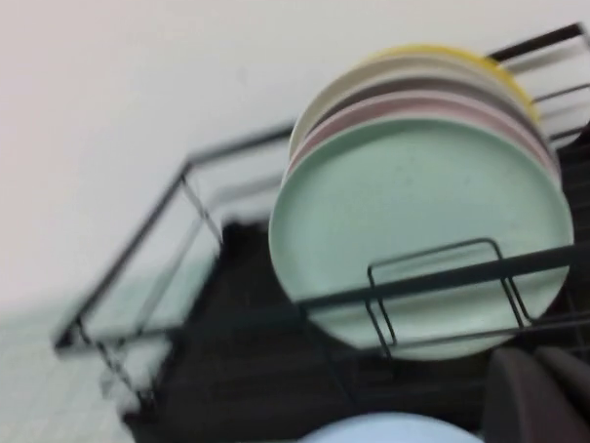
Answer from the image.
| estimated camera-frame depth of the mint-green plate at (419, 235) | 41cm. |
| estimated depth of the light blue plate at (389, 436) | 39cm. |
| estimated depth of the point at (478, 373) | 40cm. |
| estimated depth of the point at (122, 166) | 70cm. |
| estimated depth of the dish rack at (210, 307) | 61cm. |
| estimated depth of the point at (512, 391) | 10cm. |
